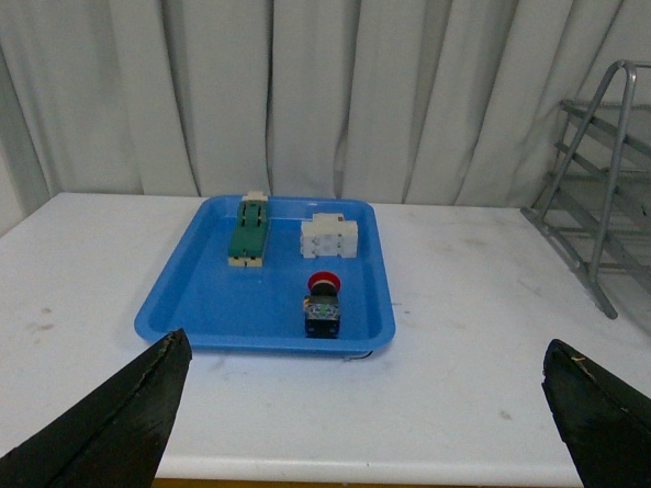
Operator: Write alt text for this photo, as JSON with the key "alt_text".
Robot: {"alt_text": "A blue tray holding three small components on a white table, with pale curtains behind, a grey metal rack at the right and black gripper fingers in the foreground."}
Operator: How far is pixel 596,258 away from the blue tray at pixel 189,303? Measure in mm. Just the number.
Robot: 496
Operator: how far apart pixel 391,256 and pixel 523,35
Measure in mm. Just the number.
Robot: 342
Operator: How far is the blue tray at pixel 189,303 from where the picture was taken? Measure in mm. Just the number.
Robot: 506
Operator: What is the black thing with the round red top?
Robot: It looks like a red push button with a black body.
Operator: Compute the depth of pixel 264,101 in camera coordinates. Measure in mm. Just the number.
Robot: 636
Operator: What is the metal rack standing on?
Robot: The metal rack is standing on the white table.
